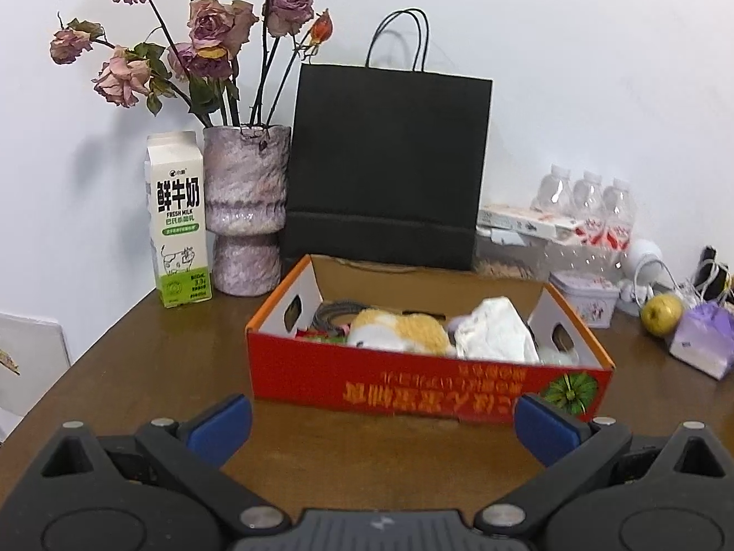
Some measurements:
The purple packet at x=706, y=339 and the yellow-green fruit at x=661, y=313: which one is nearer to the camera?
It looks like the purple packet is nearer.
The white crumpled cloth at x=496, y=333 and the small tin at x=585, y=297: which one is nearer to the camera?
It looks like the white crumpled cloth is nearer.
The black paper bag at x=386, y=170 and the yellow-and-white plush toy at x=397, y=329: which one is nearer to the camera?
It looks like the yellow-and-white plush toy is nearer.
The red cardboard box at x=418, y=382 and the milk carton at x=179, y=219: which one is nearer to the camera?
It looks like the red cardboard box is nearer.
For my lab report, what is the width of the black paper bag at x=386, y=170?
The black paper bag at x=386, y=170: about 25 cm.
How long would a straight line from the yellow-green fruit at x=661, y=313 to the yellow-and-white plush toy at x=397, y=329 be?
About 43 cm apart.
